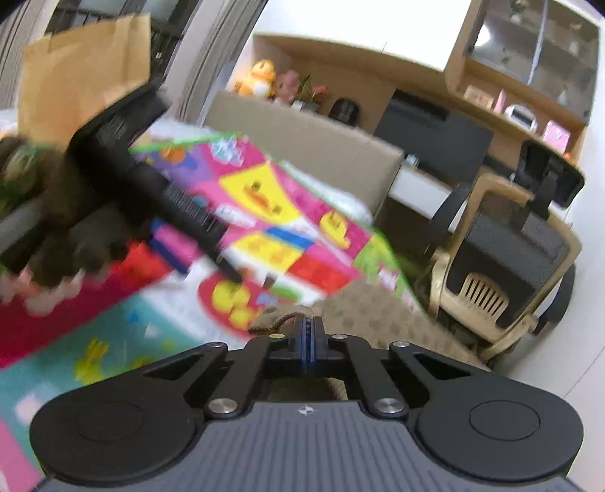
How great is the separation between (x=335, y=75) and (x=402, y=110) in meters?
0.67

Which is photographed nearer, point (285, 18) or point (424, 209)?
point (424, 209)

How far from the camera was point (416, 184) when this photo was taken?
1.28 metres

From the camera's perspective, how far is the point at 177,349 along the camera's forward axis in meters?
0.22

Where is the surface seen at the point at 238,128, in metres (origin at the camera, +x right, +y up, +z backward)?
(-0.448, 0.841, -1.686)

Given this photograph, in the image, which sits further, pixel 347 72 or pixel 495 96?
pixel 347 72

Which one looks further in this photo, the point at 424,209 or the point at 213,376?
the point at 424,209

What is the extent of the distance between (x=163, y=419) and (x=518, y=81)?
2.03 metres

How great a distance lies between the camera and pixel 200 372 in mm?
70

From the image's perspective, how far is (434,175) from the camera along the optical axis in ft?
5.02

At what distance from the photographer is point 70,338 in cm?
16.2

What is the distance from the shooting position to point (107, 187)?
15.3 cm

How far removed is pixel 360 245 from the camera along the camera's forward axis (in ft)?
2.86

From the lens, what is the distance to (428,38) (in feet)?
3.57

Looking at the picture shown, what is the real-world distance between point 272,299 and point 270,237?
0.619 ft

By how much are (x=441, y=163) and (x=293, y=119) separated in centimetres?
90.9

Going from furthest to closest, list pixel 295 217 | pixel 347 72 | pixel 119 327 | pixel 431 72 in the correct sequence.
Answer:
pixel 347 72
pixel 431 72
pixel 295 217
pixel 119 327

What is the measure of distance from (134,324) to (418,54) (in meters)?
1.66

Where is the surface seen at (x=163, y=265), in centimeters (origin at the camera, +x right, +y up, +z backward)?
(-17.1, -0.9, -31.0)

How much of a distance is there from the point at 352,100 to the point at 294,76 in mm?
527

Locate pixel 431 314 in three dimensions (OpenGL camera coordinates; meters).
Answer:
(0.430, -0.198, -0.900)

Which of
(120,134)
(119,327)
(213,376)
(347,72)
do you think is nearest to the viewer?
(213,376)

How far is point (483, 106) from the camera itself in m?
1.31
